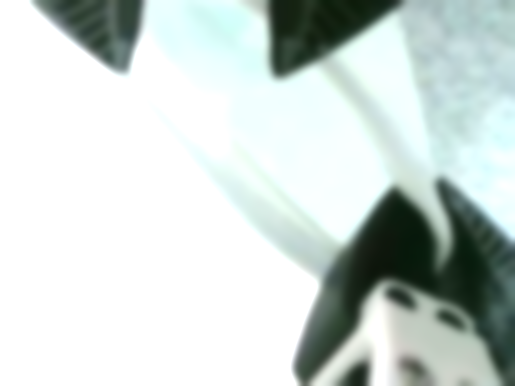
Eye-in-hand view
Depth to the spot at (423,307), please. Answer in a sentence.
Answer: The depth of the spot at (423,307) is 11.9 centimeters.
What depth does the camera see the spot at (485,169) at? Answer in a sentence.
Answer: The distance between the camera and the spot at (485,169) comes out to 44.4 centimeters.
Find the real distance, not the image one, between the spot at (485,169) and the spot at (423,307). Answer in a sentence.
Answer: The estimated distance from the spot at (423,307) to the spot at (485,169) is 35.0 centimeters.
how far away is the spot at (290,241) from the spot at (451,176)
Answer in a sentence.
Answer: The estimated distance from the spot at (290,241) to the spot at (451,176) is 32.0 centimeters.
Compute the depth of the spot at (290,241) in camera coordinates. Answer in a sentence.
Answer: The distance between the lens and the spot at (290,241) is 17.7 centimeters.
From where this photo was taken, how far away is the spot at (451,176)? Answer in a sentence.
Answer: The depth of the spot at (451,176) is 46.9 centimeters.
